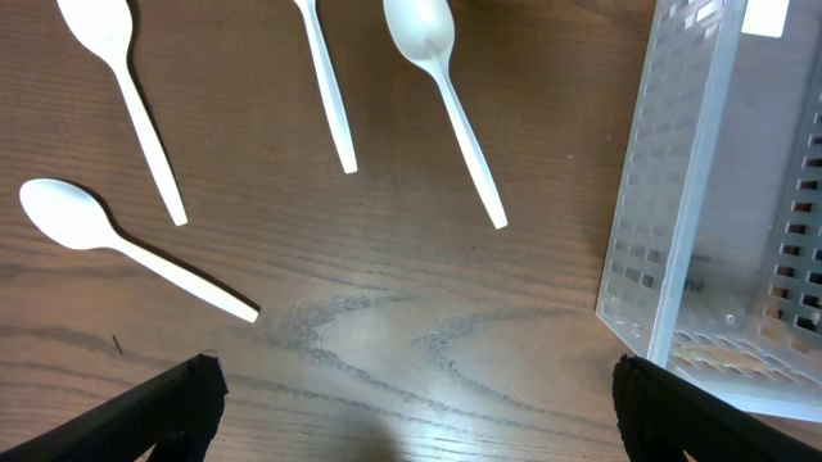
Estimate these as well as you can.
- To shove the white container at <709, 302> toward the middle of the image, which side of it do you press on, right or left?
- Right
- If the gripper moved sideways into the white plastic spoon at <64, 209>, which side of the gripper, right or left, would trail behind the contact, as the camera sees it?
- Right
- Cutting the print down the middle and keeping only the right piece, would you still have most of the white container at <709, 302>?
- Yes
